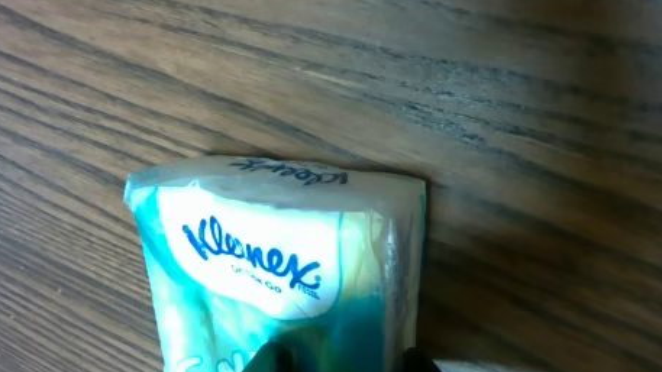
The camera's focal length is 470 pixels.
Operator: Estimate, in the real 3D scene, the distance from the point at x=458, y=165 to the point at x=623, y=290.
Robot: It's about 3.7 cm.
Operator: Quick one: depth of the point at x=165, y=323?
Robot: Depth: 9.7 cm.
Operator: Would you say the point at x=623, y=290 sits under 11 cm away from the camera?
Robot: Yep.
